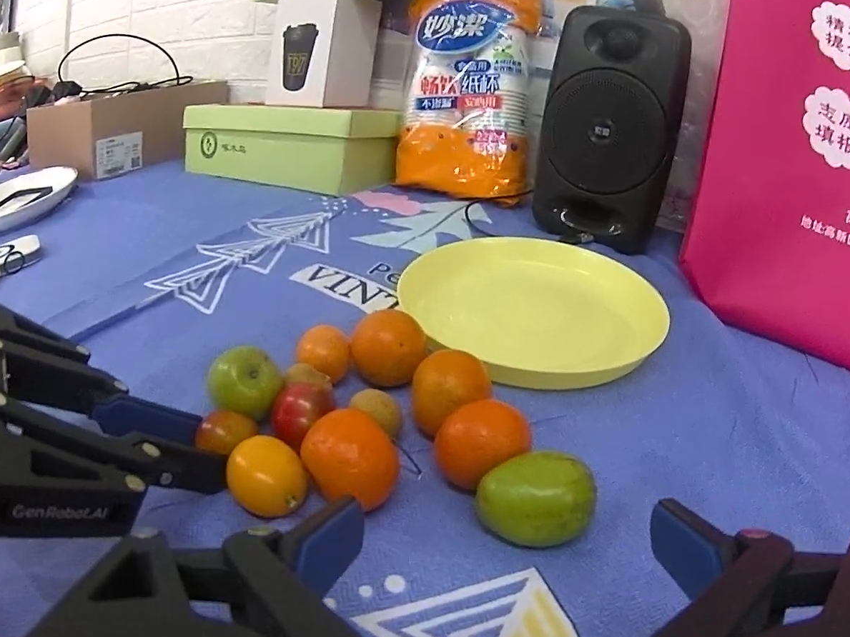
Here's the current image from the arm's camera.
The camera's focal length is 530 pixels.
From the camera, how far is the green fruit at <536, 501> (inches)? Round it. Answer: Approximately 7 inches.
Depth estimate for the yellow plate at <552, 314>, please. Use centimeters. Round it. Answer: 37 centimeters, roughly.
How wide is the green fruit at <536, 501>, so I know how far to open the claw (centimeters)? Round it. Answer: I'd put it at 5 centimeters.
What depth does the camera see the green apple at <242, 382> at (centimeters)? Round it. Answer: Somewhere near 22 centimeters.
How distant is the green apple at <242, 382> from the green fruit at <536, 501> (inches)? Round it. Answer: My estimate is 6 inches.
